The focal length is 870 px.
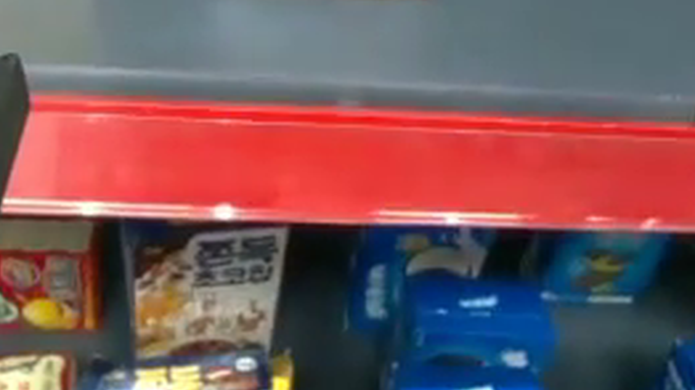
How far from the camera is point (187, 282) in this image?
57.9cm

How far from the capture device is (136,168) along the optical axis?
28.1 centimetres

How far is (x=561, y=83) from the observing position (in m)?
0.316

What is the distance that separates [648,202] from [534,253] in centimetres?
39.9

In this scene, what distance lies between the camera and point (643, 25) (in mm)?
356

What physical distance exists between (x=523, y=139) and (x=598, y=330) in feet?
1.502

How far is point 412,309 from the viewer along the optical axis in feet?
1.918

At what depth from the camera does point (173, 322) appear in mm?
601

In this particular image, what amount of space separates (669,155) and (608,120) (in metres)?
0.025

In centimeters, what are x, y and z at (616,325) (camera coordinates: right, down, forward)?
(21.6, 10.3, 73.3)

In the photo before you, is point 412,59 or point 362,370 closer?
point 412,59

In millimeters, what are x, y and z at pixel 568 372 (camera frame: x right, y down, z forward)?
(168, 134, 695)

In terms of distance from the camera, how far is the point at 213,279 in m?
0.582

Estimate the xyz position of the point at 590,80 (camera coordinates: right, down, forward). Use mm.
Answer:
(87, -41, 321)

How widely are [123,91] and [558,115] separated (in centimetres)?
15.0

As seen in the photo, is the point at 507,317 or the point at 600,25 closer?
the point at 600,25

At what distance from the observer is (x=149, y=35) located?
0.964ft

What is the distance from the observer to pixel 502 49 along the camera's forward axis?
32.5 centimetres

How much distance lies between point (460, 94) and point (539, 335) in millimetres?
312

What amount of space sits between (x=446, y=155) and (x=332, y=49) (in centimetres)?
5.4

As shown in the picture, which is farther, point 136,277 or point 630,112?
point 136,277
